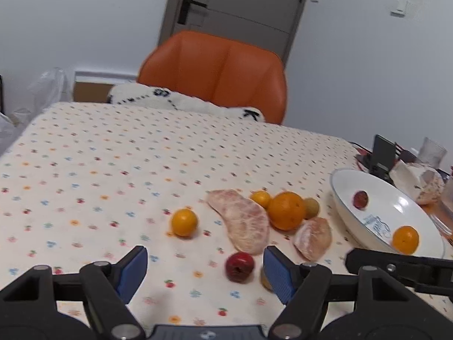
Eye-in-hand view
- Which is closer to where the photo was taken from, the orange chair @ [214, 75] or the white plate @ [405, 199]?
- In this photo, of the orange chair @ [214, 75] and the white plate @ [405, 199], the one closer to the camera is the white plate.
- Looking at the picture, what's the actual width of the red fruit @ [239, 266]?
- The red fruit @ [239, 266] measures 1.0 in across.
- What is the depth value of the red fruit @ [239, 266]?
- From the lens, the red fruit @ [239, 266] is about 8.4 in away.
